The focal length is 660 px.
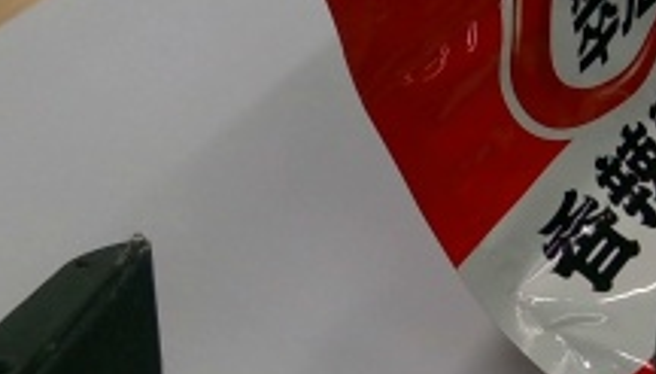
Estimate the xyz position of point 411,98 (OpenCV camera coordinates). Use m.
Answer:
(0.019, -0.019, 0.148)

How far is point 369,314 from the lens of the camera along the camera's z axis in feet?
0.768

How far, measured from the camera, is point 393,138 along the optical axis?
0.147 m

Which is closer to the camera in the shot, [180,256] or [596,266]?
[596,266]

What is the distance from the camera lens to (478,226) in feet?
0.547

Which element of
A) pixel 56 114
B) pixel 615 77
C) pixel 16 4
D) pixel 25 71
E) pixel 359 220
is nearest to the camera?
pixel 615 77

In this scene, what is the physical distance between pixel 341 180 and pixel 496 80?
0.123 meters

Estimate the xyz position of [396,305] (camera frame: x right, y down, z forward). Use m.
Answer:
(0.025, 0.043, 0.235)

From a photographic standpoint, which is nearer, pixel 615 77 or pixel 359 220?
pixel 615 77

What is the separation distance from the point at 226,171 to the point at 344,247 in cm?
6.8

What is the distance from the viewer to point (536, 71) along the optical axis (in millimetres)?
167

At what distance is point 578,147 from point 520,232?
31 millimetres

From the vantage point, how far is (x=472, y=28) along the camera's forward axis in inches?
5.98

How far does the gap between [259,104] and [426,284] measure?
0.123m

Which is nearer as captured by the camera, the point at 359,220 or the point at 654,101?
the point at 654,101

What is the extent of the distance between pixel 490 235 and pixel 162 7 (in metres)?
0.263

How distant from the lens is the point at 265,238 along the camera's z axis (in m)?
0.262

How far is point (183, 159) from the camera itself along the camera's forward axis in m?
0.296

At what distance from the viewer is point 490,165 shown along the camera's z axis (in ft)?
0.547

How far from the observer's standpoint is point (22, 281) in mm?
266

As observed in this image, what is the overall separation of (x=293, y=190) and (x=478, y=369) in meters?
0.107

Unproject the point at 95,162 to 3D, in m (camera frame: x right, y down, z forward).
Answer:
(-0.105, -0.011, 0.303)

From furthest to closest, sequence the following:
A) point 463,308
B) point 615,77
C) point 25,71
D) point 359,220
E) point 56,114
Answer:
point 25,71, point 56,114, point 359,220, point 463,308, point 615,77
